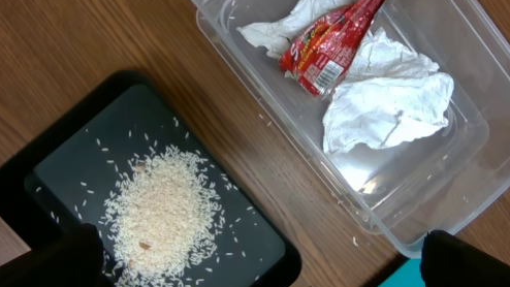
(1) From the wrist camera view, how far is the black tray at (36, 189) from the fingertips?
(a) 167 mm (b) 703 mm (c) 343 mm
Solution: (c) 343 mm
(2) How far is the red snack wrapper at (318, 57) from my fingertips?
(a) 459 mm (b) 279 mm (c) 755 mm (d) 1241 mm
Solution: (b) 279 mm
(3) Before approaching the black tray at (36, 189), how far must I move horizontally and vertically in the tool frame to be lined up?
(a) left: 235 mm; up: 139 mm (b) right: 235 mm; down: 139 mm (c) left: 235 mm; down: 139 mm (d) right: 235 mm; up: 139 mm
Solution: (c) left: 235 mm; down: 139 mm
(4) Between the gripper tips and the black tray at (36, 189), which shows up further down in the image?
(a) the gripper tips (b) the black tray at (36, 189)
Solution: (a) the gripper tips
